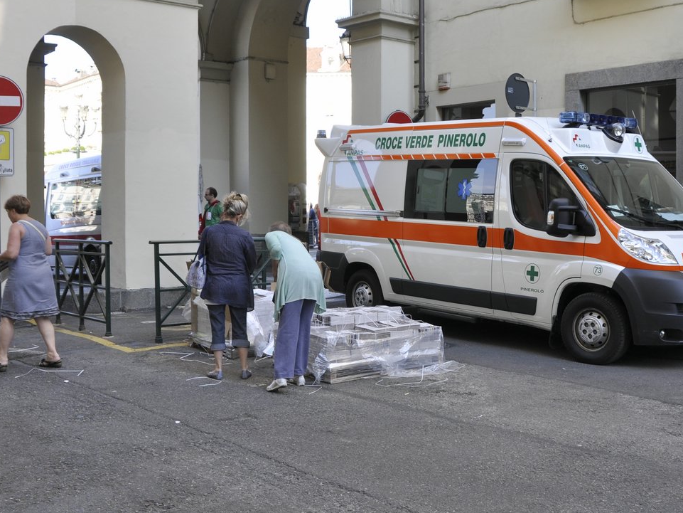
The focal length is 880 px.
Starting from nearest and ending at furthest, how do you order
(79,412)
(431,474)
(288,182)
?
(431,474)
(79,412)
(288,182)

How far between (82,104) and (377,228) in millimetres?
60287

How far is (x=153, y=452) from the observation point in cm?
563

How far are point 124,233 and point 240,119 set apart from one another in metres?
8.36

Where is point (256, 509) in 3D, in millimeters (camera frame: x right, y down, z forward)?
(-430, 1296, 4567)

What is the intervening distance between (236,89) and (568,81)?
9050mm

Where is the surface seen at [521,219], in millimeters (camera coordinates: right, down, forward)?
(1876, -385, 9013)

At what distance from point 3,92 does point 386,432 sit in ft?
23.4

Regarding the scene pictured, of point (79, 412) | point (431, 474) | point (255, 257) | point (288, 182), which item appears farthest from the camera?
point (288, 182)

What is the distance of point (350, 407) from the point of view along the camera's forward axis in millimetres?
6790

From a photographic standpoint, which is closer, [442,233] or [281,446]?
[281,446]

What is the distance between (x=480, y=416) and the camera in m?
6.39

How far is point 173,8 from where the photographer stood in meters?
12.7

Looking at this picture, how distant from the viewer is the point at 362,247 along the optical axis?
10.9 meters

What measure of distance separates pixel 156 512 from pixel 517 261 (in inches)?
214

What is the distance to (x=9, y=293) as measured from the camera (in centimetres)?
829

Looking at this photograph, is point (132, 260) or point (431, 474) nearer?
point (431, 474)

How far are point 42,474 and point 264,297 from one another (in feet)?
13.0

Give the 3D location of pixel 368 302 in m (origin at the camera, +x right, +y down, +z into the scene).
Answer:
(0.34, 0.57, 10.95)

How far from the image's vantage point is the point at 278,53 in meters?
20.3

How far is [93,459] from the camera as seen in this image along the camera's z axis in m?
5.51

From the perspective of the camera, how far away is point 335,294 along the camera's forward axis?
12.5 m

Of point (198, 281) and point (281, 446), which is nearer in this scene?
point (281, 446)
